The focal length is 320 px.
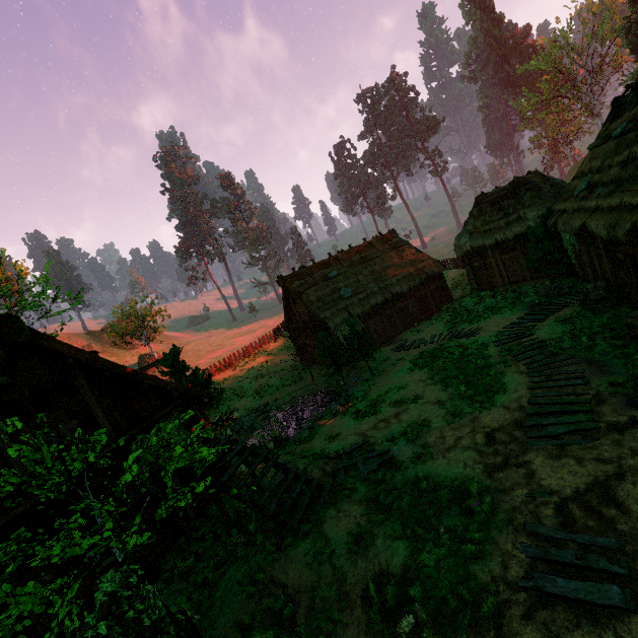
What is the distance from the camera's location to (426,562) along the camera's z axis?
603 cm

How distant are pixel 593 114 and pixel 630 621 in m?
65.0

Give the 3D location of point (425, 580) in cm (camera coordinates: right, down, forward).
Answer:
(189, 466, 578)

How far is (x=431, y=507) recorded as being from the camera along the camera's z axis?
723 centimetres

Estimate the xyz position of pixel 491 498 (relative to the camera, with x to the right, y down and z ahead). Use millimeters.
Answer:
(3622, 3774, 6815)

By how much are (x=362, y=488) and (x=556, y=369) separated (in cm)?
746

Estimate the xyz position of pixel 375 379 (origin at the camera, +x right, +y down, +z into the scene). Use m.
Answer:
(3.13, 3.37, 17.95)

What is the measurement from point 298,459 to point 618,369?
10551 millimetres

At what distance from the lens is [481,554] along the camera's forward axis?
18.8 feet

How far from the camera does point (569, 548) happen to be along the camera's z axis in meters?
5.44

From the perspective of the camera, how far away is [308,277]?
2626 centimetres

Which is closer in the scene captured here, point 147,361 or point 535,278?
point 535,278

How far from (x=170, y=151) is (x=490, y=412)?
86301 millimetres

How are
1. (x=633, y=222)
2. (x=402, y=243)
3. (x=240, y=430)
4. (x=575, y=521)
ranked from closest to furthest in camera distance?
(x=575, y=521), (x=633, y=222), (x=240, y=430), (x=402, y=243)

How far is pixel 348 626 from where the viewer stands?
5839mm

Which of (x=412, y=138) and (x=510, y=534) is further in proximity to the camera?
(x=412, y=138)

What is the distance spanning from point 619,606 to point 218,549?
8.53 metres

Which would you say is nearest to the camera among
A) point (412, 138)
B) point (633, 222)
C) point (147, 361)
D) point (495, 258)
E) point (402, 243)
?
point (633, 222)

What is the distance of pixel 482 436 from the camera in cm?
912

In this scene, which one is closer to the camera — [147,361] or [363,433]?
[363,433]

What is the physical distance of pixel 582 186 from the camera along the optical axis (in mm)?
15024

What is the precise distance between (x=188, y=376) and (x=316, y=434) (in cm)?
709

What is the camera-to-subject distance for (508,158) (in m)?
74.1
